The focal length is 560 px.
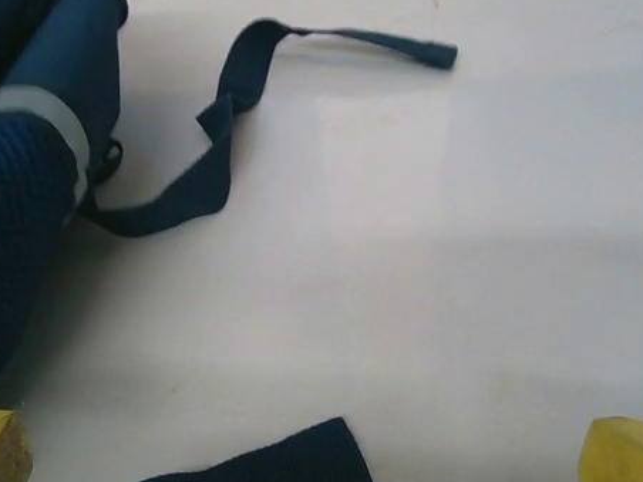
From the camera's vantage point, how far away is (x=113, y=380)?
18.1 centimetres

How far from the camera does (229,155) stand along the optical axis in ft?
0.79

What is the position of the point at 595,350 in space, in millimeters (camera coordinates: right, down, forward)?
(82, 33, 171)

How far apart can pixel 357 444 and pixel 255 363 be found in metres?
0.04

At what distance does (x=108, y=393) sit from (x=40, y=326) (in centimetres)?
4.5

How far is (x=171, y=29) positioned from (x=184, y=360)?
0.858 feet

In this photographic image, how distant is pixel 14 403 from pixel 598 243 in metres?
0.21

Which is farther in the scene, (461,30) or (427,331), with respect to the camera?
(461,30)

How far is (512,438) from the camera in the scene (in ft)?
0.51

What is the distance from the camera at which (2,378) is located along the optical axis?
7.33 inches

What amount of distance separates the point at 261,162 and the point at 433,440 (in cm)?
14.5

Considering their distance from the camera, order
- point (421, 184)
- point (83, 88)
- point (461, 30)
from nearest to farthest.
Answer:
point (83, 88) < point (421, 184) < point (461, 30)

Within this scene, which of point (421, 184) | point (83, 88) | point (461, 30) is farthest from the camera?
point (461, 30)

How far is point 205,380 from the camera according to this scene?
17.7 centimetres

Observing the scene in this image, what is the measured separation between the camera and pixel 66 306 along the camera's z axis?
0.676 feet

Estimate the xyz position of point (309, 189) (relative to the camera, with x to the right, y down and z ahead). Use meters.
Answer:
(-0.005, -0.022, 0.237)

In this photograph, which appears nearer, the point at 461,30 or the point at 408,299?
the point at 408,299

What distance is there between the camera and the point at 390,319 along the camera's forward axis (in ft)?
0.61

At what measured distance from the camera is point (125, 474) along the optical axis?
15.8cm

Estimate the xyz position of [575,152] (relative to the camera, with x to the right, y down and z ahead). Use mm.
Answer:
(104, -36, 235)

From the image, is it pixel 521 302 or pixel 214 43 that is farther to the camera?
pixel 214 43

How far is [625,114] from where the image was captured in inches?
9.77

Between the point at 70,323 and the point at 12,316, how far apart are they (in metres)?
0.06
